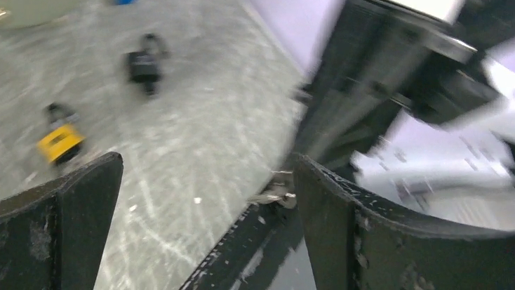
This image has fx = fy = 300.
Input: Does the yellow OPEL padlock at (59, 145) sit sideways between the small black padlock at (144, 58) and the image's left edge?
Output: yes
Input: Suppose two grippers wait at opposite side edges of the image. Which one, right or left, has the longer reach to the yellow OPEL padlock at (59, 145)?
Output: right
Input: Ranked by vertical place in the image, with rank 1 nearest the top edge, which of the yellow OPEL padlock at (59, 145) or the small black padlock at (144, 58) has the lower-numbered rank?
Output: the small black padlock
